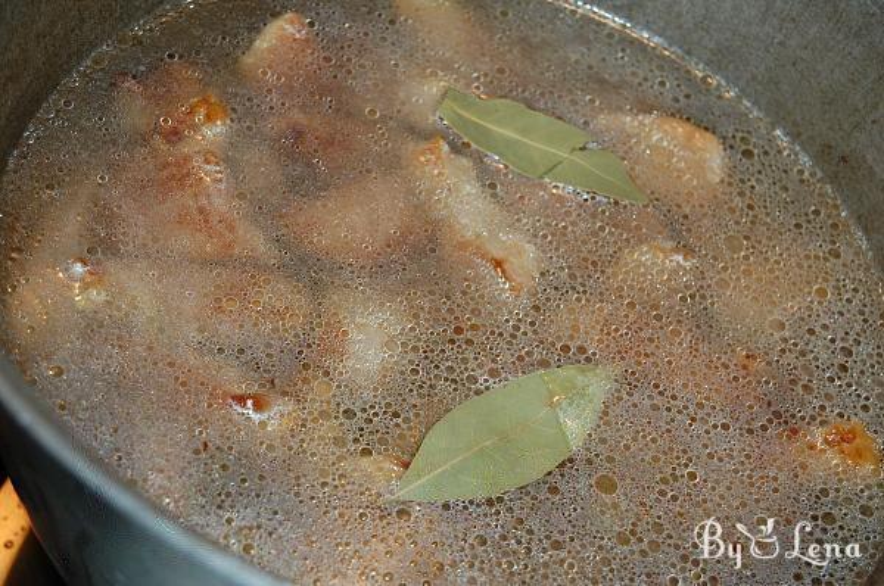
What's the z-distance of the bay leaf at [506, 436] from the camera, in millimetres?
The camera is 527mm from the bay leaf at [506, 436].

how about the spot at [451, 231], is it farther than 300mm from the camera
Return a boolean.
true

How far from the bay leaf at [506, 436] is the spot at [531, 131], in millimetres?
113mm or so.

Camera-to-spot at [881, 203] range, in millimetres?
That's 614mm.

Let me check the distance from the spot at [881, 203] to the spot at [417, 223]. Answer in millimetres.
Estimated: 151mm.

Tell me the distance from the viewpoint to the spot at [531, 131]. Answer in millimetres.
Around 597mm.

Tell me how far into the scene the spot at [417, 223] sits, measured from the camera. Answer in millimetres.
Depth: 571mm.

